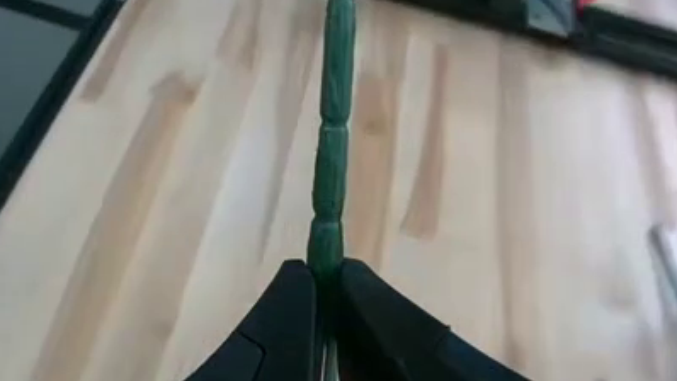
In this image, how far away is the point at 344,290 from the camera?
0.091 m

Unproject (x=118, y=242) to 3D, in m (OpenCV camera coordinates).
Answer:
(-0.156, 0.037, 0.372)

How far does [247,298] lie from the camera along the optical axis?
37.5 cm

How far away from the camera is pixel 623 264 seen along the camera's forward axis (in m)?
0.482

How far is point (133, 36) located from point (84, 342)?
280 mm

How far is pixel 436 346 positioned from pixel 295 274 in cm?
3.2

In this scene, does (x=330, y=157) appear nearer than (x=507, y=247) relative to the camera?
Yes

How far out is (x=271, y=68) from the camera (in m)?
0.501

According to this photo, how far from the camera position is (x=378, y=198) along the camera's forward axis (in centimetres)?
45.2

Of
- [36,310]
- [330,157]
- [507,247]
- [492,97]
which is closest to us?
[330,157]

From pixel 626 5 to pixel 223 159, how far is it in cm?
53.8

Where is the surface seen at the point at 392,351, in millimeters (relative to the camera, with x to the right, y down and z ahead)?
(6, 20, 69)

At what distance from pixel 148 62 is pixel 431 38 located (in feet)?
0.948

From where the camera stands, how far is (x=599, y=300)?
0.455 m

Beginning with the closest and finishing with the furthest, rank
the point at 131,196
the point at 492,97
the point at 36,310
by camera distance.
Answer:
the point at 36,310 → the point at 131,196 → the point at 492,97

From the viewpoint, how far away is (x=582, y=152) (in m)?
0.544

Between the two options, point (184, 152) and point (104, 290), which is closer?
point (104, 290)

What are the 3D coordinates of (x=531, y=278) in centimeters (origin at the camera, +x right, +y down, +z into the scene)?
(15.0, 6.9, 44.9)

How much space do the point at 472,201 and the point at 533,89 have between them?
17.3 centimetres

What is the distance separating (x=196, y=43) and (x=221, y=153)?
12.7 centimetres

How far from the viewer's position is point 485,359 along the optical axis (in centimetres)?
6.9

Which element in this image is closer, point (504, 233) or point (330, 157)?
point (330, 157)

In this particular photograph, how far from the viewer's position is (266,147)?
451mm
